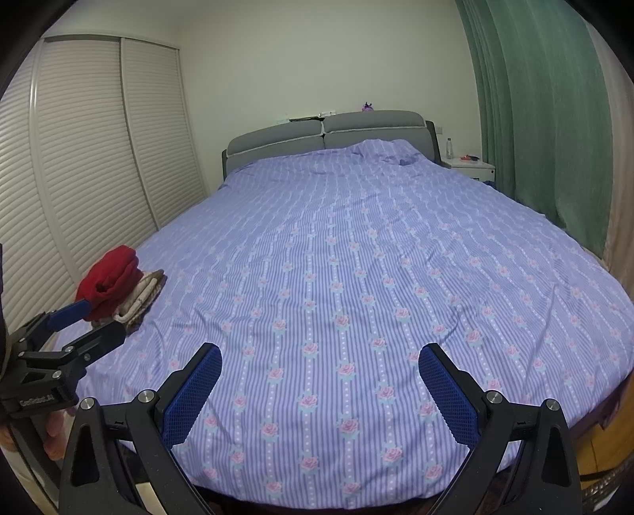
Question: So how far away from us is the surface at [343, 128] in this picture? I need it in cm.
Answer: Approx. 180.4 cm.

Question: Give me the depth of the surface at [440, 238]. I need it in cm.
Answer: Approx. 53.7 cm.

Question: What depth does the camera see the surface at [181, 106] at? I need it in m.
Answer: Approx. 1.817 m.

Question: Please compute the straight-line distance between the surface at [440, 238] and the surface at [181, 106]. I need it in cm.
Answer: Approx. 275.3 cm.

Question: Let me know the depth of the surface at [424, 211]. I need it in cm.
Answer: Approx. 67.6 cm.

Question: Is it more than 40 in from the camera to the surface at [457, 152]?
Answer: Yes.

